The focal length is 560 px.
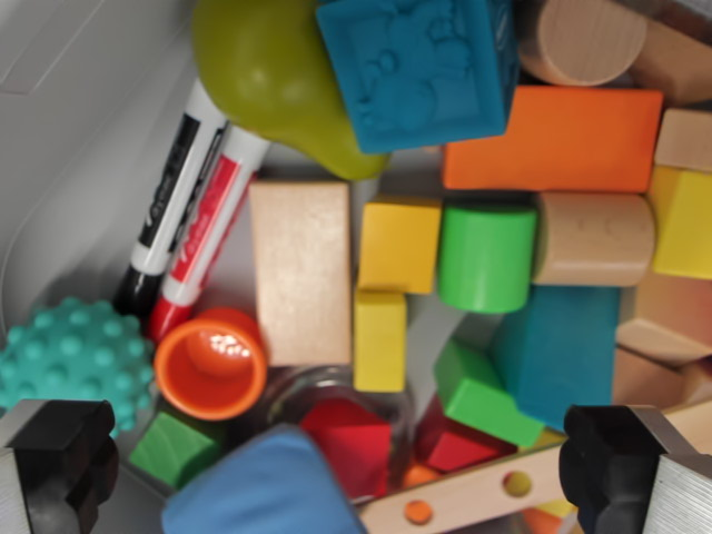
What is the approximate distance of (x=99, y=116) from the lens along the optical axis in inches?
9.35

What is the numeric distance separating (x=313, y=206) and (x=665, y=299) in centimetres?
17.5

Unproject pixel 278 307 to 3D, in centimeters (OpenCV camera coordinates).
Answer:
(-4.1, 1.8, 26.8)

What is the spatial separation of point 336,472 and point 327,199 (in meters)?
0.13

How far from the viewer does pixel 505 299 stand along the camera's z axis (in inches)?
9.95

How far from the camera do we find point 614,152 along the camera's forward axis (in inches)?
9.81

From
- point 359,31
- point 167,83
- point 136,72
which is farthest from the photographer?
point 167,83

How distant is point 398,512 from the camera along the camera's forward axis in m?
0.28

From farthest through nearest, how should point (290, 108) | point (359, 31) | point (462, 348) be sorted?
point (462, 348) → point (290, 108) → point (359, 31)

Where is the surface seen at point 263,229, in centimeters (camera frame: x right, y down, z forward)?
(-4.6, -1.8, 25.8)

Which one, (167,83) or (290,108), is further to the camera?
(167,83)

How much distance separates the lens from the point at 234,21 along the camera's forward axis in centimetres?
19.4

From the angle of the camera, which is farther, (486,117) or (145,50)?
(145,50)

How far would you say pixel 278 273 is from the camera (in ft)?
0.86

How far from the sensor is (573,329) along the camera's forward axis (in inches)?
10.58

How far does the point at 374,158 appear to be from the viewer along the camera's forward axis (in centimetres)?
23.9

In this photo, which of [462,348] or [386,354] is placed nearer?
[386,354]

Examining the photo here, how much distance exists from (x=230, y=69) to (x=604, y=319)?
203 millimetres

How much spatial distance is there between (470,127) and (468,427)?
155 mm

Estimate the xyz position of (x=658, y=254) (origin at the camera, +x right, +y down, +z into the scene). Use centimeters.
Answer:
(12.7, -0.7, 24.4)

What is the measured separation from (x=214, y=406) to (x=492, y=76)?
0.19 m

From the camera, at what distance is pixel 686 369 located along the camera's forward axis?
288 mm

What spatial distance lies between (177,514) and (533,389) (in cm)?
16.6
